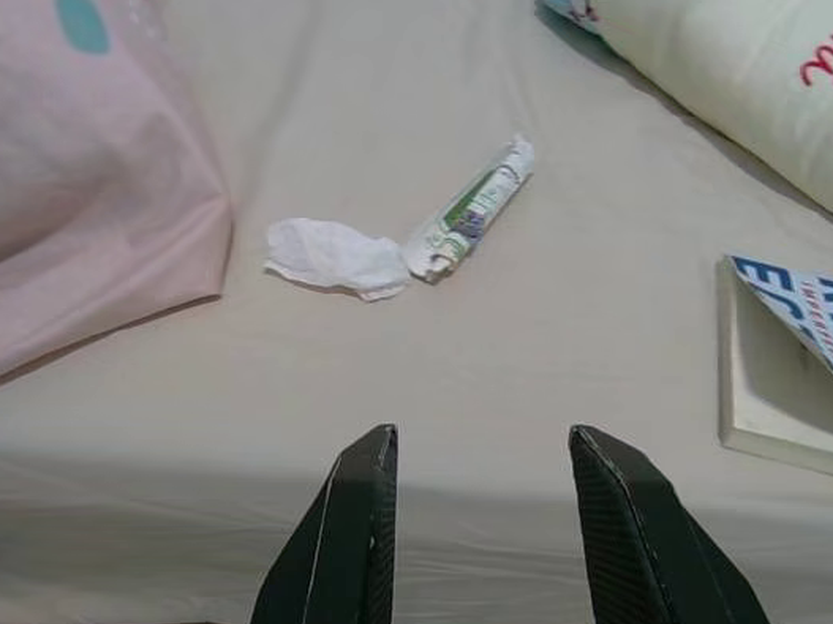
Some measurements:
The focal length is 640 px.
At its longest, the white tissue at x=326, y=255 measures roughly 4 inches.
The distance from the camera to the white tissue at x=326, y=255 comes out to 17 inches.
